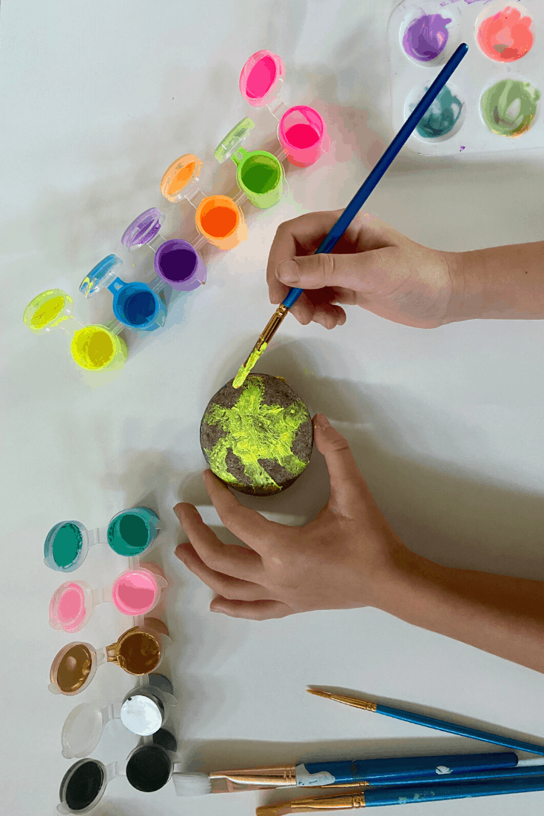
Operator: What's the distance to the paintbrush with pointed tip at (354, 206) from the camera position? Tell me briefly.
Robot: Looks like 263 mm.
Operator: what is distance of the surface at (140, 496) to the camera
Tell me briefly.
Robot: Roughly 316 mm.
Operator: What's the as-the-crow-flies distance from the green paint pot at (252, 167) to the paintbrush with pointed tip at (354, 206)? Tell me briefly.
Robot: Approximately 71 mm.
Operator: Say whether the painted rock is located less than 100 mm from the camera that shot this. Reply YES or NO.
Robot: NO
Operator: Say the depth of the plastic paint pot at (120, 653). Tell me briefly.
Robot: 291 mm or so.
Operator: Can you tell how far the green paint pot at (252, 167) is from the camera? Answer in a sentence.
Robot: Its depth is about 310 mm.
